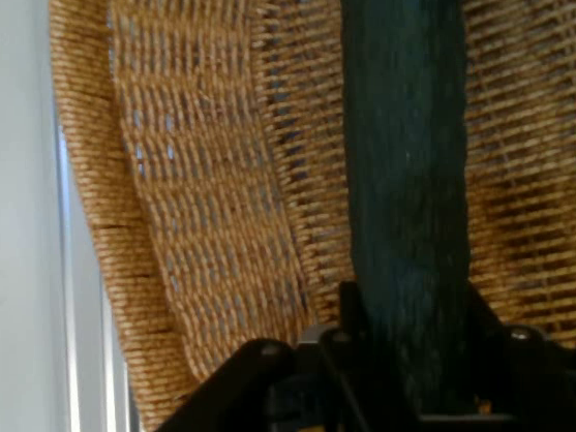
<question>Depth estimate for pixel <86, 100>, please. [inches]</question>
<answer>9.1 inches.</answer>
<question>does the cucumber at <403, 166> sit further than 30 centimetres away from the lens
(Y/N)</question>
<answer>N.</answer>
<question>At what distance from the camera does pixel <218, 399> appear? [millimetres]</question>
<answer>116 millimetres.</answer>
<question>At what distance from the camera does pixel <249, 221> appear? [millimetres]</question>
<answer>253 millimetres.</answer>
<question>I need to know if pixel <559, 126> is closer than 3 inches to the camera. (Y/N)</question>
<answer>N.</answer>
